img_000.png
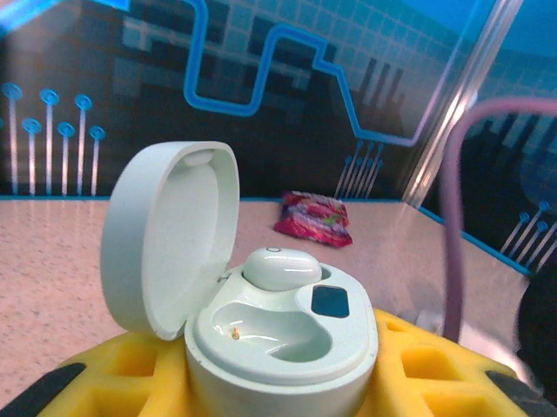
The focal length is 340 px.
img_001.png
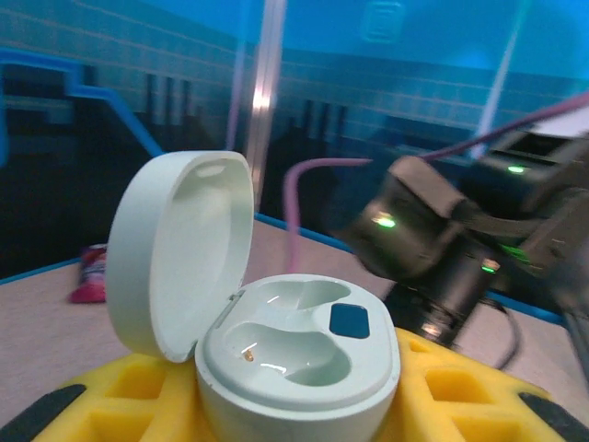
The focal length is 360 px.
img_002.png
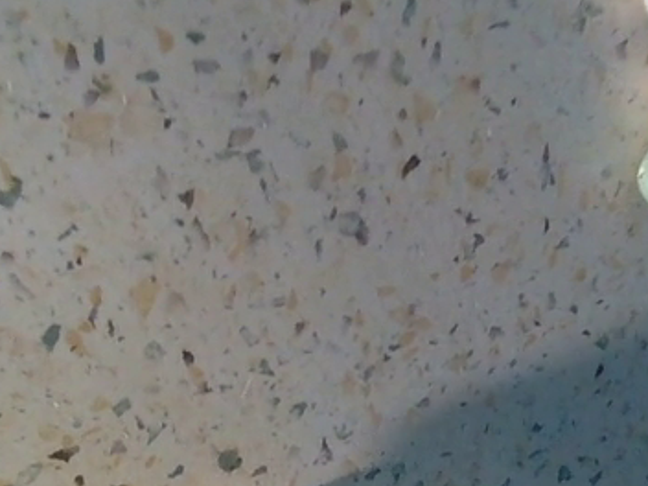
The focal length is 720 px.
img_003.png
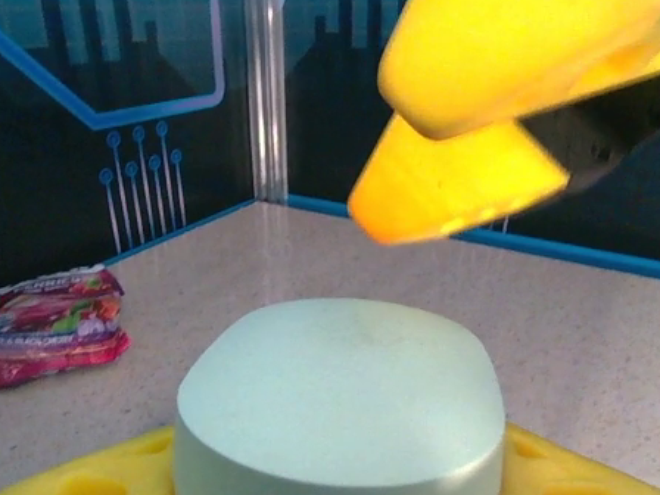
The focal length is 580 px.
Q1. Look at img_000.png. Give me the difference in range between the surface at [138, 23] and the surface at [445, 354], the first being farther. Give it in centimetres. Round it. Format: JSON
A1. {"result_cm": 37}

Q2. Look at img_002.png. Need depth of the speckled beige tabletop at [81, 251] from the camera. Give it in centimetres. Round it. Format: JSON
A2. {"result_cm": 8}

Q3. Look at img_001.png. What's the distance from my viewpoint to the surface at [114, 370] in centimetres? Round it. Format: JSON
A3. {"result_cm": 7}

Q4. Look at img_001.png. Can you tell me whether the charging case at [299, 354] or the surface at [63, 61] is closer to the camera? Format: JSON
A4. {"result": "charging case at [299, 354]"}

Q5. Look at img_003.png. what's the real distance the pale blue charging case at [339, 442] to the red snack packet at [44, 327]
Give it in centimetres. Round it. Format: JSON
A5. {"result_cm": 43}

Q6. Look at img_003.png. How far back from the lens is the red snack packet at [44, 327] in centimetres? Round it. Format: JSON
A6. {"result_cm": 43}

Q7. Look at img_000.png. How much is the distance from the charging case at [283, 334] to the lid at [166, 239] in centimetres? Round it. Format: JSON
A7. {"result_cm": 3}

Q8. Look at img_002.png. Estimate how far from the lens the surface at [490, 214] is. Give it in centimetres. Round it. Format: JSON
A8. {"result_cm": 11}

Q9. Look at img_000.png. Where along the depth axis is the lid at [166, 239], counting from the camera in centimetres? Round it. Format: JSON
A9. {"result_cm": 7}

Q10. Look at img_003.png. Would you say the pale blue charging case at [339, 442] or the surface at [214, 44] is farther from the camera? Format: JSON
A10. {"result": "surface at [214, 44]"}

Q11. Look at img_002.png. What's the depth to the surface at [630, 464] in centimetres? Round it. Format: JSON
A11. {"result_cm": 14}

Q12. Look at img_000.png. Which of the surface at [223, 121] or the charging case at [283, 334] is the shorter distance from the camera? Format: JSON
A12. {"result": "charging case at [283, 334]"}

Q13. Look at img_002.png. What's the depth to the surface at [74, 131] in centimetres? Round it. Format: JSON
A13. {"result_cm": 8}

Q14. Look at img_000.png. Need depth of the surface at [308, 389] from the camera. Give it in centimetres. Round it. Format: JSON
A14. {"result_cm": 5}

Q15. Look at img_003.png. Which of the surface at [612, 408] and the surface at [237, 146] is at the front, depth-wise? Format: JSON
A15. {"result": "surface at [612, 408]"}

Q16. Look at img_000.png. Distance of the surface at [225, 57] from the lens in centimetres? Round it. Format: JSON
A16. {"result_cm": 51}

